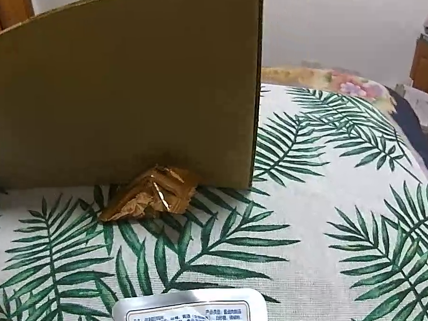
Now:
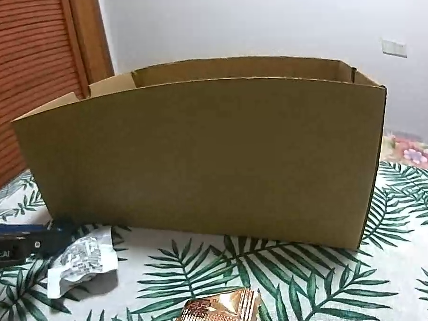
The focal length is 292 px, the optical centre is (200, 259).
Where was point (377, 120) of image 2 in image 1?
[252, 24]
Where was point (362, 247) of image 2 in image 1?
[257, 185]
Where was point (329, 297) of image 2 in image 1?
[205, 250]
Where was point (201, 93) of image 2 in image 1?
[34, 34]
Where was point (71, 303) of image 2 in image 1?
out of view
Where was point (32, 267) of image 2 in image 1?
out of view
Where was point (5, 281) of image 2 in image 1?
out of view
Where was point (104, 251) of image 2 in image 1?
out of view
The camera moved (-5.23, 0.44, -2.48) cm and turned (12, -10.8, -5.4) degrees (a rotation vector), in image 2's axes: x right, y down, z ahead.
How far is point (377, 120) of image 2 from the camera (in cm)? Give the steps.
In image 1: (252, 24)
Lens distortion: too large to triangulate
Estimated depth ≈ 13.0 cm
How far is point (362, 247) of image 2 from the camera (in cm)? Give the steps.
In image 1: (257, 185)
Lens distortion: too large to triangulate
Estimated depth ≈ 20.2 cm
